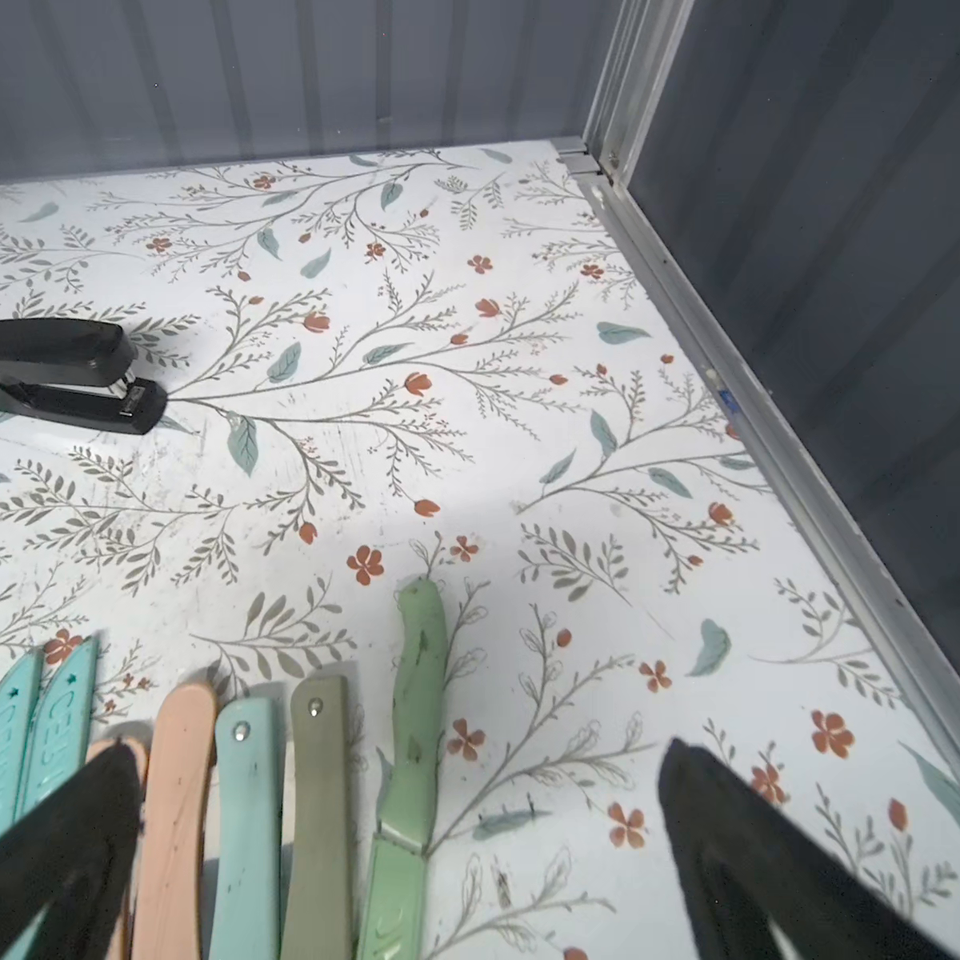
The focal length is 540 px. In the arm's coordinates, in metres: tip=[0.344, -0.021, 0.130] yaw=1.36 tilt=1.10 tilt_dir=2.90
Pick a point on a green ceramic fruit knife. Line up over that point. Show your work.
Green ceramic fruit knife: at (394, 905)
Where the gripper would land: (396, 835)
Gap right in the picture ~ -0.001 m
Gap up in the picture ~ -0.019 m
Picture right, in the arm's axes = (cos(yaw), sin(yaw)) = (cos(1.36), sin(1.36)) = (0.209, 0.978)
Picture up, in the arm's axes = (-sin(yaw), cos(yaw)) = (-0.978, 0.209)
Move = gap right * picture right + gap up * picture up = -0.001 * (0.209, 0.978) + (-0.019) * (-0.978, 0.209) = (0.018, -0.005) m
Goal = tip + move = (0.344, -0.021) + (0.018, -0.005) = (0.362, -0.026) m
Distance to move = sqrt(0.018**2 + (-0.005)**2) = 0.019 m
Lined up before moving (within 0.02 m)? 0.019 < 0.02, so yes
